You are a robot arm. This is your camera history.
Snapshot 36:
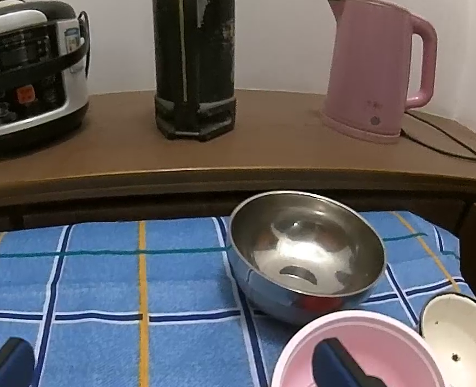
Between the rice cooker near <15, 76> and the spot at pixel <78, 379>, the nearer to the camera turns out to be the spot at pixel <78, 379>.
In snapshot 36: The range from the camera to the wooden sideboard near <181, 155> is 38.9 centimeters.
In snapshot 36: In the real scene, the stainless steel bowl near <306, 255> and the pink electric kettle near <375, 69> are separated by 34.6 centimeters, point to point.
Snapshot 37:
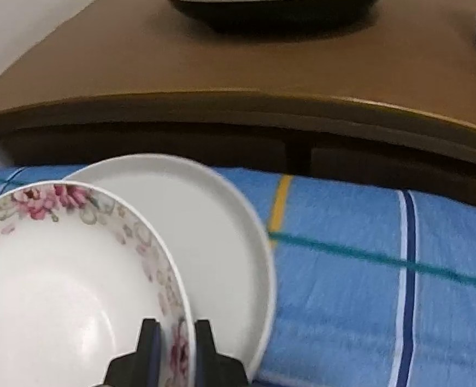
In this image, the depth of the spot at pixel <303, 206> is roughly 19.8 centimeters.
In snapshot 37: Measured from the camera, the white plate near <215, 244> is 18.8 centimeters away.
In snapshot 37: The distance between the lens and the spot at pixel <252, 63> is 22.9 centimeters.
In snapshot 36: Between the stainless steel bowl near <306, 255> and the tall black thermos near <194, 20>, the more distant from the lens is the tall black thermos.
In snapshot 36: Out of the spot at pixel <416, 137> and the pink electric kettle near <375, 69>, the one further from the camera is the spot at pixel <416, 137>.
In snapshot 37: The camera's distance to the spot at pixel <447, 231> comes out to 17.4 centimeters.
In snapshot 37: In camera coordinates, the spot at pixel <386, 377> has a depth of 13.1 centimeters.
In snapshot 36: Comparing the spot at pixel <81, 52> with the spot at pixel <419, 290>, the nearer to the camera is the spot at pixel <419, 290>.
